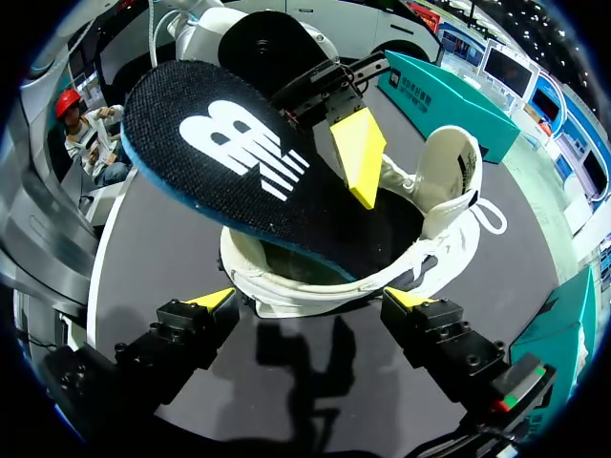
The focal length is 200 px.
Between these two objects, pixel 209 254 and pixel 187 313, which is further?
pixel 209 254

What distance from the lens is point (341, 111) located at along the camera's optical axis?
0.09 meters

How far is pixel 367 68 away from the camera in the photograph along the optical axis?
108 millimetres

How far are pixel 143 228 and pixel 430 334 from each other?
34.2 centimetres

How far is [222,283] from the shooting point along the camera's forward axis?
200 millimetres

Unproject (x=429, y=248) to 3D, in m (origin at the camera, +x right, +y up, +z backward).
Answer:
(0.082, -0.019, -0.118)

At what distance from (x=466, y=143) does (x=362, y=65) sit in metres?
0.09

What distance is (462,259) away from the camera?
172 millimetres

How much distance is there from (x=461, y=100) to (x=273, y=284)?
41.2 centimetres

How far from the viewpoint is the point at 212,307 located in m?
0.08

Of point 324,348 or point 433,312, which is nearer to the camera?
point 433,312

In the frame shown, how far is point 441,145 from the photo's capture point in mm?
106

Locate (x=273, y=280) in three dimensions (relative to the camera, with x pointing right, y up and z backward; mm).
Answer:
(-20, -35, -113)

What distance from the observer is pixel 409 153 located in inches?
13.32

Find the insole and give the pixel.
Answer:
(240, 162)

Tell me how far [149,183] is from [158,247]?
144 mm

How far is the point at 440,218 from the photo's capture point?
0.10 m

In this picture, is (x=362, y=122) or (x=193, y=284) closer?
(x=362, y=122)
